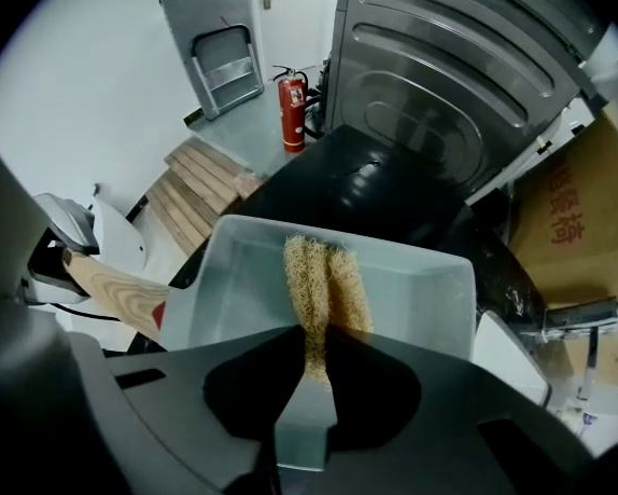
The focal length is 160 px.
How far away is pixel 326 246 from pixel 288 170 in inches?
4.27

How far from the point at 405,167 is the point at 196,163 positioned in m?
1.462

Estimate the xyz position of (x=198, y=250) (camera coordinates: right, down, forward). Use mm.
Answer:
(-105, 3, 140)

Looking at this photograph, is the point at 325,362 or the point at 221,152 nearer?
the point at 325,362

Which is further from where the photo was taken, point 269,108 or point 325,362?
point 269,108

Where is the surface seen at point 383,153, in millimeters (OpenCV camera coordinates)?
(97, -124, 184)

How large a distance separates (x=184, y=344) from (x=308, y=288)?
9.0 cm

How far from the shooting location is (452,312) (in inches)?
3.79

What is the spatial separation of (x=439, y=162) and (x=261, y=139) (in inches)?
42.52

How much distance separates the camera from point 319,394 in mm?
100

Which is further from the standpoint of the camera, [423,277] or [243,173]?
[243,173]

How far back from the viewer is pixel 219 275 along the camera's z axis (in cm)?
11.2

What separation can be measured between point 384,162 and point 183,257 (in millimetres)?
1350

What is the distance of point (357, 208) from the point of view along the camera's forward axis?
156 millimetres

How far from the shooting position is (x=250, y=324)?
0.384 ft

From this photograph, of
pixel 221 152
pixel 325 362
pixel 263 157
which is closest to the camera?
pixel 325 362

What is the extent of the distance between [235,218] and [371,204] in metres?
0.129

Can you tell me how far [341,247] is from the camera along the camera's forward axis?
11.2 centimetres

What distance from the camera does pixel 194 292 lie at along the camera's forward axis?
0.091m

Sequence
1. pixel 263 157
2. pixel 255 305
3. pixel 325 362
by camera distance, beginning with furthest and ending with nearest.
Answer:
pixel 263 157, pixel 255 305, pixel 325 362

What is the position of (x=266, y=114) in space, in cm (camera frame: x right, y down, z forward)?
(-35.3, -106.6, 108.3)

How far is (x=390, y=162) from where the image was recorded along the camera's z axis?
7.06 inches

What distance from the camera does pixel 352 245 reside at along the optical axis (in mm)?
107
